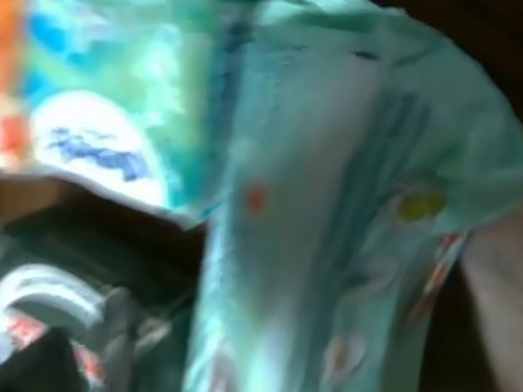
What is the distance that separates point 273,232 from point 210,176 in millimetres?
27

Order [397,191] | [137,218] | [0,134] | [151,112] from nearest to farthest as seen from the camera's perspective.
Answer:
[397,191]
[151,112]
[0,134]
[137,218]

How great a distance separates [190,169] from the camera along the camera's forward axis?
4.67 inches

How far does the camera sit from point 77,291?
15.1cm

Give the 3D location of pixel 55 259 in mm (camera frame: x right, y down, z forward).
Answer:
(-56, 17, 155)

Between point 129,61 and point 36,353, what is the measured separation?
0.06 m

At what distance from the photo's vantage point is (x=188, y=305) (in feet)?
0.48

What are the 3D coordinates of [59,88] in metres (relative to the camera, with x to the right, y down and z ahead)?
(-0.045, -0.024, 0.124)

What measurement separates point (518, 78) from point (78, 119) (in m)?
0.09

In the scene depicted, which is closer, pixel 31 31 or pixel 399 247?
pixel 399 247

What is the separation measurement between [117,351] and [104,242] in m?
0.03

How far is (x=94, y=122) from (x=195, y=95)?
2.7 centimetres

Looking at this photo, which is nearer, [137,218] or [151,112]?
[151,112]

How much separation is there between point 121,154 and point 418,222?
6.7 centimetres

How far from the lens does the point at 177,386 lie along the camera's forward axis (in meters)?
0.15

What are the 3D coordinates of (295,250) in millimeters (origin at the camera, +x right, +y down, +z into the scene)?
(6, 10, 98)

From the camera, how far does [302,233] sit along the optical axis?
96 mm

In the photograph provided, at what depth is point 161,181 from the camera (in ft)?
0.40

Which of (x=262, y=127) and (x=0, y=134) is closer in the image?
(x=262, y=127)

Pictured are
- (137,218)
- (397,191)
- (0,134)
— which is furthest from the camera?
(137,218)

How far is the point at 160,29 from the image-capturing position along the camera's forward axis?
108mm

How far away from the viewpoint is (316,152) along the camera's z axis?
0.299 ft

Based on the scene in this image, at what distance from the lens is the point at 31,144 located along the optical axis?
0.14m
